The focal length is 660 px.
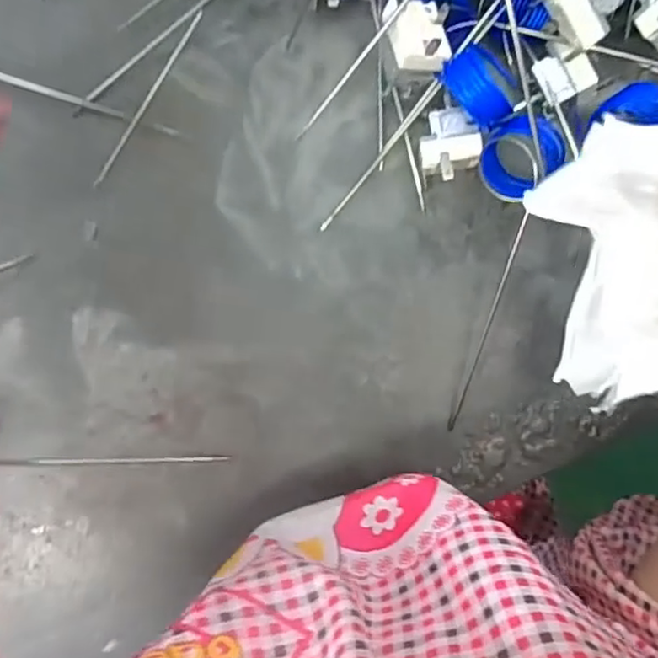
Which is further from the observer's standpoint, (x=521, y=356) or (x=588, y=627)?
(x=521, y=356)

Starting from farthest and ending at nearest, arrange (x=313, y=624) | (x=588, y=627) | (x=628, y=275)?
(x=628, y=275), (x=313, y=624), (x=588, y=627)

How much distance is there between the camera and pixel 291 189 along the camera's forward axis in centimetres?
40.7

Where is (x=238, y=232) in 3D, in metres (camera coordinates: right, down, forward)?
(-0.052, -0.059, 0.411)

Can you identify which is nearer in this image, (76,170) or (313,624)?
(313,624)

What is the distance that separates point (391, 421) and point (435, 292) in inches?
3.34

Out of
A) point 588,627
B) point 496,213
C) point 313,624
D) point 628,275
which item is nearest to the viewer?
point 588,627

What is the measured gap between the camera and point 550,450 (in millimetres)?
397

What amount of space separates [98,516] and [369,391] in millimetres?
186

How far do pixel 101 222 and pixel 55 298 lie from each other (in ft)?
0.175

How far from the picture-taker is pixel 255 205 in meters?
0.408

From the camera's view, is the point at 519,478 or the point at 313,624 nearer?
the point at 313,624

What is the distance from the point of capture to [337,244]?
40.5 cm

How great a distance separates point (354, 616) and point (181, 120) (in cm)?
30.5

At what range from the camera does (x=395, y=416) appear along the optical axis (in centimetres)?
40.6

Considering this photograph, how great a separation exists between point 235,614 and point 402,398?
192 millimetres

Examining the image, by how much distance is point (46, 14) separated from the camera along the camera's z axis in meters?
0.419

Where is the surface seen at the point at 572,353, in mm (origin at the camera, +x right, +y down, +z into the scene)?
(126, 13, 323)

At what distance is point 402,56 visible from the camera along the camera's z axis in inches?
13.78

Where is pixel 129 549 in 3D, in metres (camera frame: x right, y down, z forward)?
(-0.121, 0.138, 0.423)

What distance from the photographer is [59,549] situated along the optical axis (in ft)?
1.396

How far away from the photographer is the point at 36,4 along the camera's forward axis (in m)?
0.415

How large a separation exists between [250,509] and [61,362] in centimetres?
14.5
